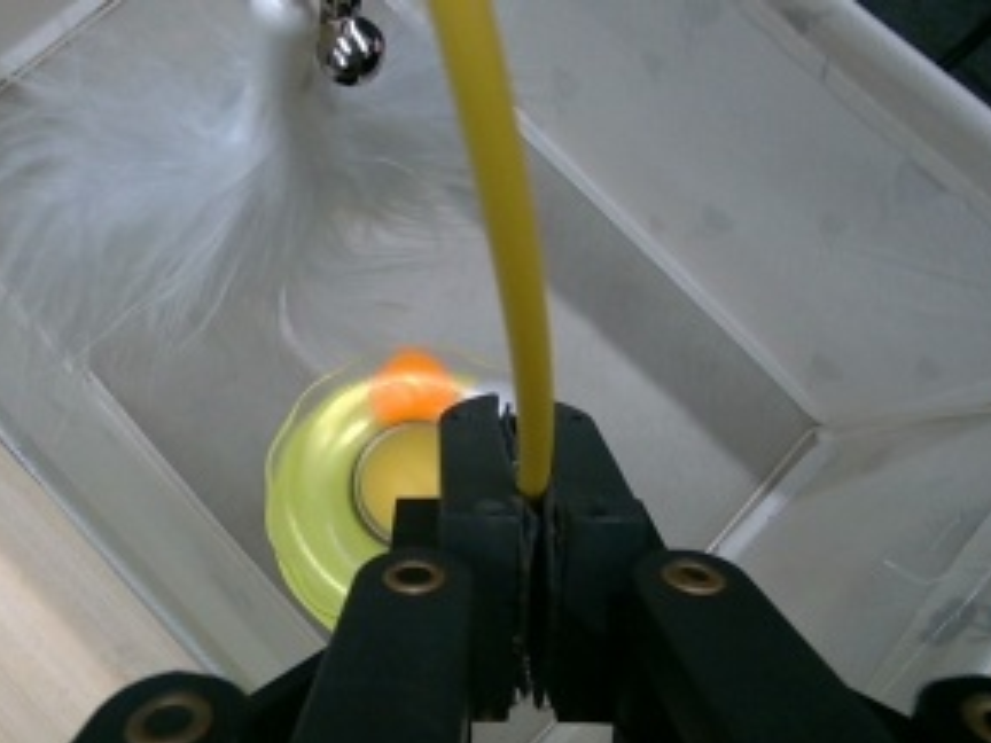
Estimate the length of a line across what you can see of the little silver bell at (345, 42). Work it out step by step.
True span ≈ 3.6 cm
Edges: (318, 42), (383, 42)
Span in pixels = 383 - 318 = 65 px
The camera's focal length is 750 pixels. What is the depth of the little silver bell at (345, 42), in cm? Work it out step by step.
Depth = focal length * true span / span in pixels = 750 * 3.6 / 65 = 41.5 cm
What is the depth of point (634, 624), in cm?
7.1
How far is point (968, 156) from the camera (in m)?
0.24
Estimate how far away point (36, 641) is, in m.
0.36
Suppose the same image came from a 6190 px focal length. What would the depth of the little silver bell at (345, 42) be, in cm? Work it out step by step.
Depth = focal length * true span / span in pixels = 6190 * 3.6 / 65 = 342.8 cm
